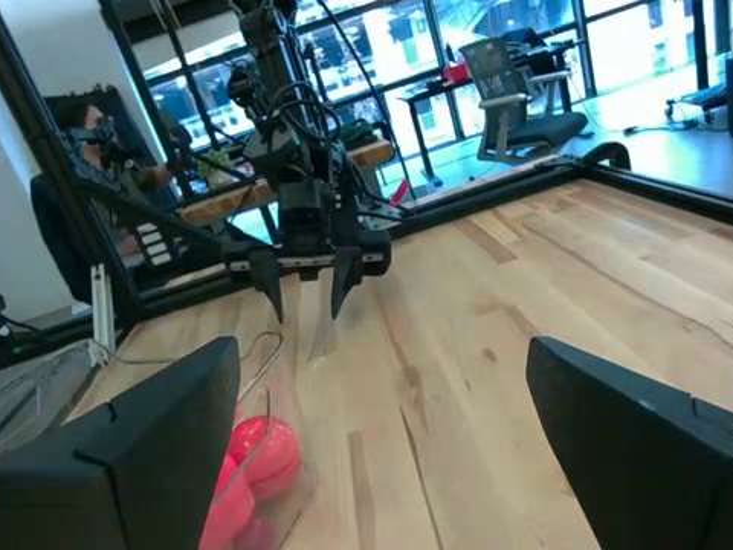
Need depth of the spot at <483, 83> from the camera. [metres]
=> Roughly 3.44 meters
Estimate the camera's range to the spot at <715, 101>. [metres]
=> Roughly 3.73 meters
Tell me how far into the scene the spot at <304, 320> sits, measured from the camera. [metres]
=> Roughly 0.59 meters
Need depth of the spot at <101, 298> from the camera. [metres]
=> Roughly 0.70 meters
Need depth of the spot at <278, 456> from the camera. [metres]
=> Roughly 0.33 meters
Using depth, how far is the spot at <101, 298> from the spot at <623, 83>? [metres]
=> Roughly 5.18 meters
